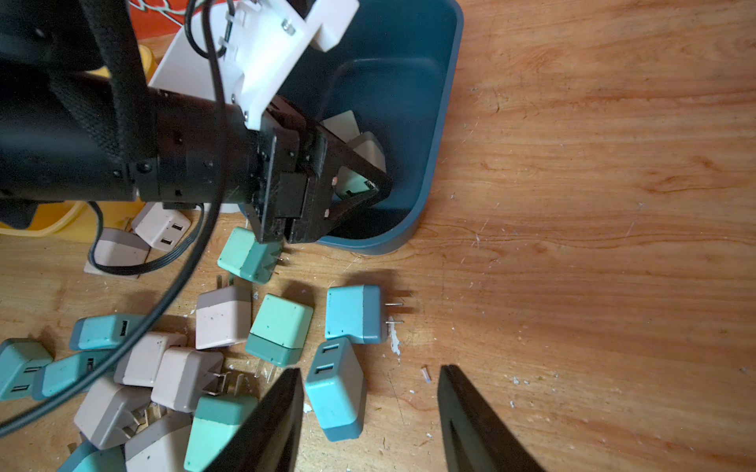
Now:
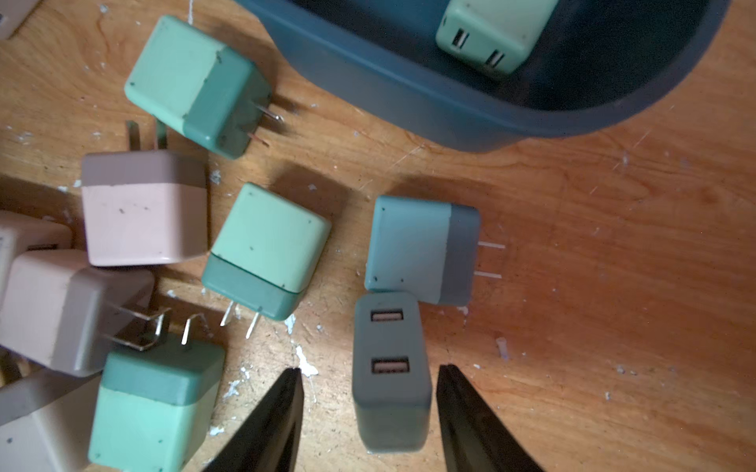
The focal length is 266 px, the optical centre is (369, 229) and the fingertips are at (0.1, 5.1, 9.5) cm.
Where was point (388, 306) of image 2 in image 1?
[332, 345]
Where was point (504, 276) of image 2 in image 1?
[417, 324]
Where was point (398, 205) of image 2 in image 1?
[337, 291]
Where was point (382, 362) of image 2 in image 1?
[318, 367]
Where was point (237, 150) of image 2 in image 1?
[265, 279]
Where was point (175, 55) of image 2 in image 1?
[238, 242]
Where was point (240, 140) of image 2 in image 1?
[266, 273]
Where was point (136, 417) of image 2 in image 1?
[209, 435]
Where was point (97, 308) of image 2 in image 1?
[196, 371]
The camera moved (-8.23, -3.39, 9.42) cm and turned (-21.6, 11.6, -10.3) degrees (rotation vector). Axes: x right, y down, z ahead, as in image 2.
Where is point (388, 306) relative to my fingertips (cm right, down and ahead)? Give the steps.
In image 1: (332, 345)
Lens distortion: small
Corrected for the turn = (332, 345) rotated by (21.6, -11.6, 10.3) degrees = (269, 229)
Parallax in x = 269 - 388 = -119 px
Pixels from centre = 269 - 369 = -100 px
Depth = (focal length × move right - pixels from centre × move ahead) / parallax = (266 × (-8.23) - (-100) × 9.42) / (-119) = (-2189.18 - (-942)) / (-119) = -1247.18 / (-119) = 10.5 cm
Right of the camera ≈ 0.7 cm
Down from the camera ≈ 2.8 cm
From the fingertips = (right, down, depth) - fingertips = (0.7, 2.8, 10.5) - (0.1, 5.1, 9.5) = (0.6, -2.3, 1.0) cm
Would the fingertips close on that exact spot? no
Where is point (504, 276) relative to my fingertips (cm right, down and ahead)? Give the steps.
In image 1: (417, 324)
Lens distortion: small
Corrected for the turn = (417, 324) rotated by (21.6, -11.6, 10.3) degrees = (353, 221)
Parallax in x = 353 - 504 = -151 px
Pixels from centre = 353 - 369 = -16 px
Depth = (focal length × move right - pixels from centre × move ahead) / parallax = (266 × (-8.23) - (-16) × 9.42) / (-151) = (-2189.18 - (-150.72)) / (-151) = -2038.46 / (-151) = 13.5 cm
Right of the camera ≈ 6.9 cm
Down from the camera ≈ 2.2 cm
From the fingertips = (right, down, depth) - fingertips = (6.9, 2.2, 13.5) - (0.1, 5.1, 9.5) = (6.8, -2.9, 4.0) cm
Would the fingertips close on that exact spot? no
